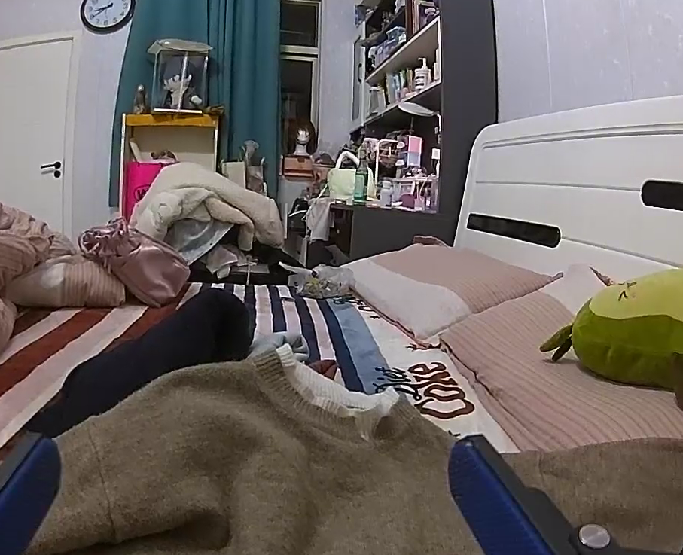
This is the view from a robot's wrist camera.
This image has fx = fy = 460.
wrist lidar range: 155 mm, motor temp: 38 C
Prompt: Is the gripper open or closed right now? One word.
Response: Open

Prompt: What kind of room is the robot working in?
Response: A cluttered bedroom

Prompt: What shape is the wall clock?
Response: The wall clock is round.

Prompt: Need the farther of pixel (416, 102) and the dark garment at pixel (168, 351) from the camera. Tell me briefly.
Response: It's pixel (416, 102).

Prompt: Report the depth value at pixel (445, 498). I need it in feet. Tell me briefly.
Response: Depth: 1.5 ft.

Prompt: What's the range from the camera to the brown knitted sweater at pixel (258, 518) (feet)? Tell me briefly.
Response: 1.1 ft or so.

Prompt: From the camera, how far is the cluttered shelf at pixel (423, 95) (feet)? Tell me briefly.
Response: The cluttered shelf at pixel (423, 95) sits about 6.1 ft away.

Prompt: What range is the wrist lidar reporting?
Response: 155 mm

